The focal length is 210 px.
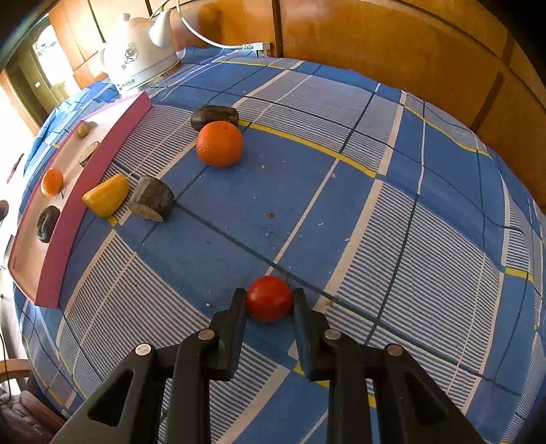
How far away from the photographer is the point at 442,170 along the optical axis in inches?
6.18

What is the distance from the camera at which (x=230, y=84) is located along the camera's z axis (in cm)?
23.5

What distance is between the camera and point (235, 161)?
6.46 inches

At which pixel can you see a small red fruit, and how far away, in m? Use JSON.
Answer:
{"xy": [270, 298], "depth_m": 0.108}

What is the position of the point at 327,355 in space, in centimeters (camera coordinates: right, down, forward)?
(2.3, 4.5, 7.0)

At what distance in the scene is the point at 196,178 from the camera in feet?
0.554

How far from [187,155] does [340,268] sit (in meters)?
0.168

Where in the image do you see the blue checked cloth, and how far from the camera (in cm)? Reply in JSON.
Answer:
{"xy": [410, 191], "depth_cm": 15.0}

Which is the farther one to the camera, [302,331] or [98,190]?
[98,190]

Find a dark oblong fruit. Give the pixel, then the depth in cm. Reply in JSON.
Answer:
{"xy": [214, 116], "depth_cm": 16.5}

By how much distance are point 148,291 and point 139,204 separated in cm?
6.3

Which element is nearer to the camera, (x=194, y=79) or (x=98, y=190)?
(x=98, y=190)

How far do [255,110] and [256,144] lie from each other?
61 mm

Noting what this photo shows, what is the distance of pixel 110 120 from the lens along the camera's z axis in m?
0.240

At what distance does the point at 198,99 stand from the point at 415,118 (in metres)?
0.289

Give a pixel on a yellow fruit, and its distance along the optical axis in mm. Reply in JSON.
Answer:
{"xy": [106, 195], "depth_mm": 144}

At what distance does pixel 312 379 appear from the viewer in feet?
0.213

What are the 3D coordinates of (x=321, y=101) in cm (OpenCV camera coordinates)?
(6.2, -16.2, 20.5)

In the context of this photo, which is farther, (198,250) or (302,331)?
(198,250)

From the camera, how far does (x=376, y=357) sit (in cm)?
6.6

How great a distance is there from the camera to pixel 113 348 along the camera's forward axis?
0.364 feet
